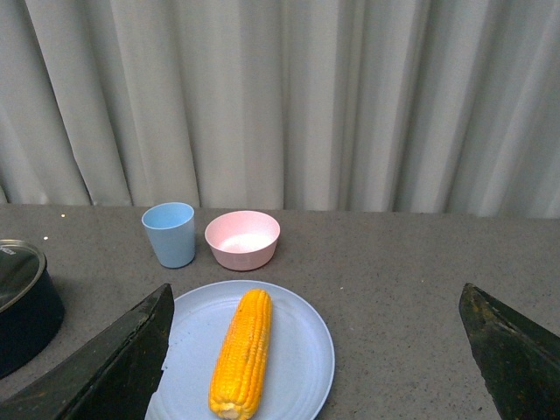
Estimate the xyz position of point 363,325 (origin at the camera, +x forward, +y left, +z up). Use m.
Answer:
(0.447, -0.107, -0.144)

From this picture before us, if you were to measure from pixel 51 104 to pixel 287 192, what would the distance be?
1.515 ft

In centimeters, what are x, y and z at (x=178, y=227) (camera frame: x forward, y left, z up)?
(50.6, 14.9, -2.0)

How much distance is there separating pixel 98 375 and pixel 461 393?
0.41 m

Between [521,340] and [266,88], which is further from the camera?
[266,88]

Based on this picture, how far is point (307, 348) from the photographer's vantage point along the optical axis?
0.40m

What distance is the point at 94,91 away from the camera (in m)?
0.59

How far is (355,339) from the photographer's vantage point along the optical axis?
16.87 inches

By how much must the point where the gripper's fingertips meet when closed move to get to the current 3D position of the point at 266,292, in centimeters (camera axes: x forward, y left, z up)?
(35.1, 2.6, -7.9)

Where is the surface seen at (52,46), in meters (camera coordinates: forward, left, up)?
(0.541, 0.357, 0.263)

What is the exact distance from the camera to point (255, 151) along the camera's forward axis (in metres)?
0.64

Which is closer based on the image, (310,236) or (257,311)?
(257,311)

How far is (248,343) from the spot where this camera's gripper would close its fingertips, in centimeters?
29.3

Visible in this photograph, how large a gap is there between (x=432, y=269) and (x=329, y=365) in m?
0.27

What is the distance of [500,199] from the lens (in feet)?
2.20

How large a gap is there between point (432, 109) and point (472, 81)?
0.07 metres

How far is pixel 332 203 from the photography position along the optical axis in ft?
2.33

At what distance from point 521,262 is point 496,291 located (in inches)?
4.01

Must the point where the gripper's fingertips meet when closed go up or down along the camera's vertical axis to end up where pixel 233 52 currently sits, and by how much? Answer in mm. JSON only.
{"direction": "up", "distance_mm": 279}

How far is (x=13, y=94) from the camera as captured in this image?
23.46 inches

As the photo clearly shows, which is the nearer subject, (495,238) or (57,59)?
(57,59)

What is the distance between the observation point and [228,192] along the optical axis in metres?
0.70

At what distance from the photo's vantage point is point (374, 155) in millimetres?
659

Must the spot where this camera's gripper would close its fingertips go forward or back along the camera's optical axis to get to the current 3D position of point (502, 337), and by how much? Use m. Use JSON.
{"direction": "back", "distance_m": 0.019}

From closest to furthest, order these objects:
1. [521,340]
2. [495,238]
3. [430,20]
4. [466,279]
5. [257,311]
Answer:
[521,340], [257,311], [466,279], [430,20], [495,238]

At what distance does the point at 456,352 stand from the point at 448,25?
487 millimetres

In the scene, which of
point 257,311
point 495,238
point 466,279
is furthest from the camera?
point 495,238
